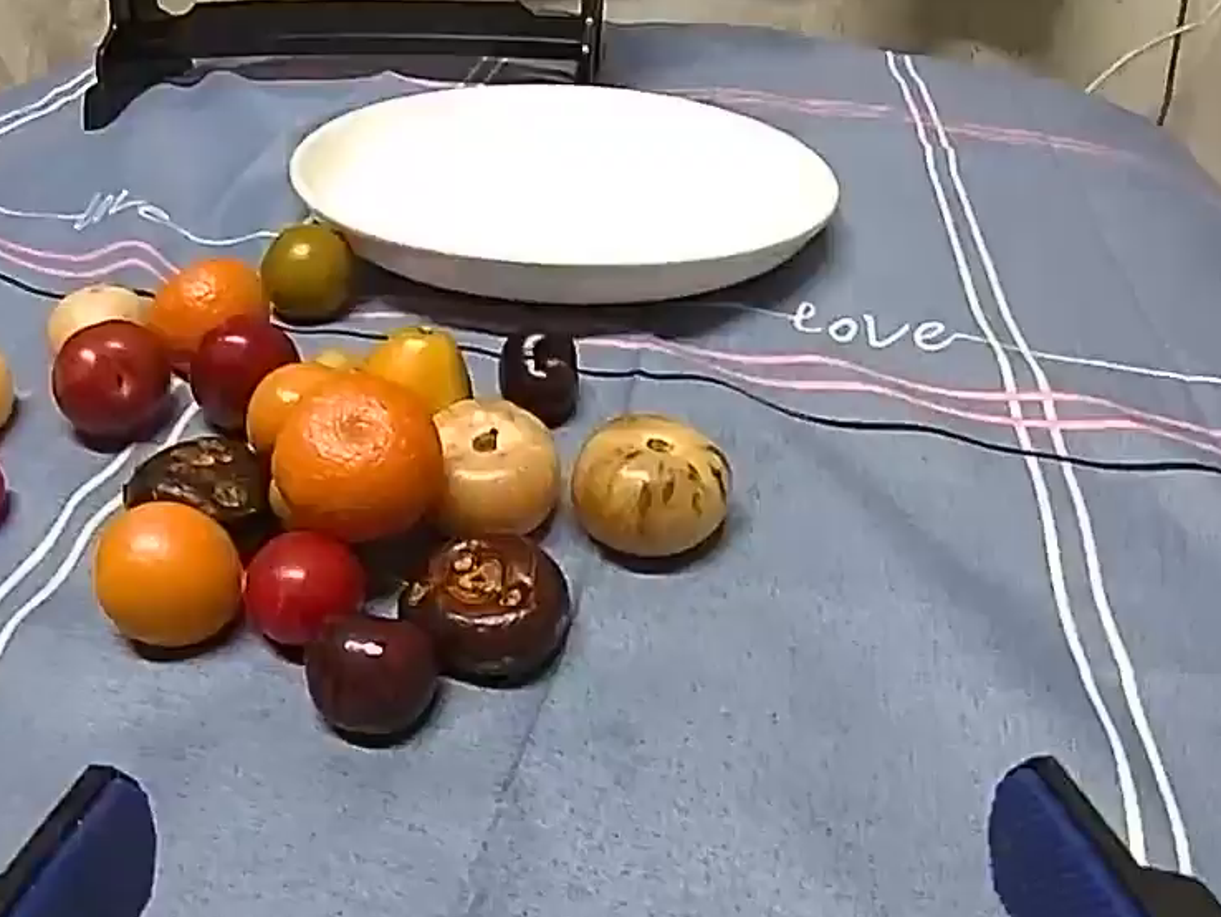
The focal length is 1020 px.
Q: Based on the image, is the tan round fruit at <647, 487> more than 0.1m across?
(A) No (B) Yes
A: (A)
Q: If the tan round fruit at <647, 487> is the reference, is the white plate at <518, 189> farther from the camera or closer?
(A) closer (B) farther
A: (B)
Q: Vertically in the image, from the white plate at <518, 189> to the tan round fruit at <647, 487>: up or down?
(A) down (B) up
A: (A)
